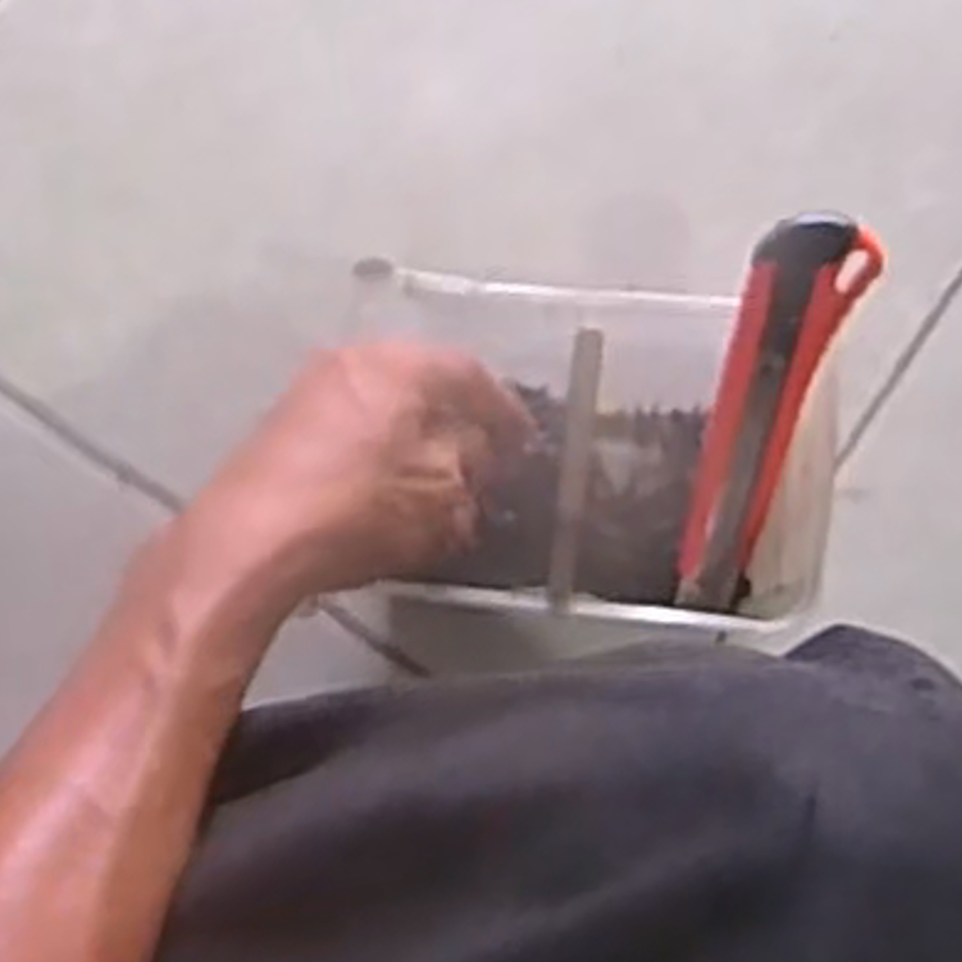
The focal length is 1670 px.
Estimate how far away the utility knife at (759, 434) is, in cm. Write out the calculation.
Opposite edges: (842, 217), (677, 603)
Real size across the view ≈ 14.7 cm
Apparent size = sqrt((842 - 677)^2 + (603 - 217)^2) = 420 px
Distance = focal length * real size / apparent size = 1670 * 14.7 / 420 = 58.5 cm
